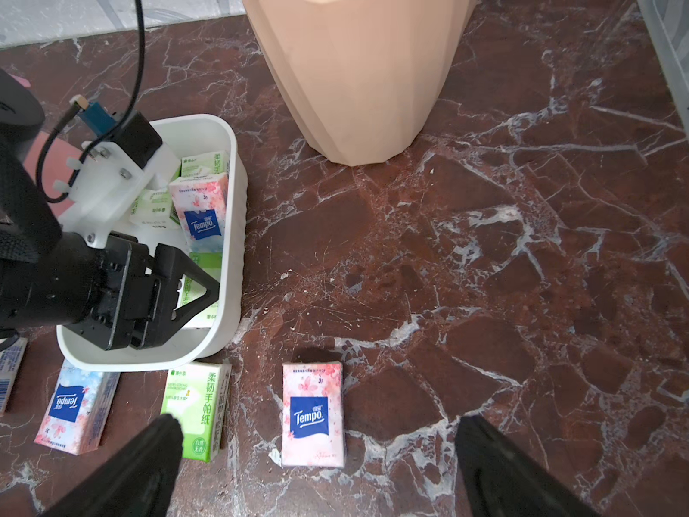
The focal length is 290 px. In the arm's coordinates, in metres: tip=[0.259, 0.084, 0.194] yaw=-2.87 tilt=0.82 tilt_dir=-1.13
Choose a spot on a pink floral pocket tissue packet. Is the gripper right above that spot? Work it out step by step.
Pink floral pocket tissue packet: at (311, 383)
Spot straight below the gripper: (354, 390)
Error right in the image ≈ -0.035 m
Error up in the image ≈ 0.006 m
Image right, in the arm's axes = (cos(yaw), sin(yaw)) = (cos(-2.87), sin(-2.87)) = (-0.963, -0.268)
Image up, in the arm's axes = (-sin(yaw), cos(yaw)) = (0.268, -0.963)
Move = error right · image right + error up · image up = -0.035 · (-0.963, -0.268) + 0.006 · (0.268, -0.963) = (0.035, 0.004) m
Target = tip + move = (0.259, 0.084) + (0.035, 0.004) = (0.294, 0.088) m
Distance to move = √(0.035² + 0.004²) = 0.035 m
Lined up (within 0.02 m)? 0.035 ≥ 0.02, so no
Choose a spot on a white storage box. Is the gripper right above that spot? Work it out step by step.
White storage box: at (194, 133)
Spot straight below the gripper: (354, 390)
Error right in the image ≈ -0.171 m
Error up in the image ≈ 0.252 m
Image right, in the arm's axes = (cos(yaw), sin(yaw)) = (cos(-2.87), sin(-2.87)) = (-0.963, -0.268)
Image up, in the arm's axes = (-sin(yaw), cos(yaw)) = (0.268, -0.963)
Move = error right · image right + error up · image up = -0.171 · (-0.963, -0.268) + 0.252 · (0.268, -0.963) = (0.232, -0.197) m
Target = tip + move = (0.259, 0.084) + (0.232, -0.197) = (0.491, -0.113) m
Distance to move = √(0.232² + (-0.197)²) = 0.304 m
Lined up (within 0.02 m)? 0.304 ≥ 0.02, so no
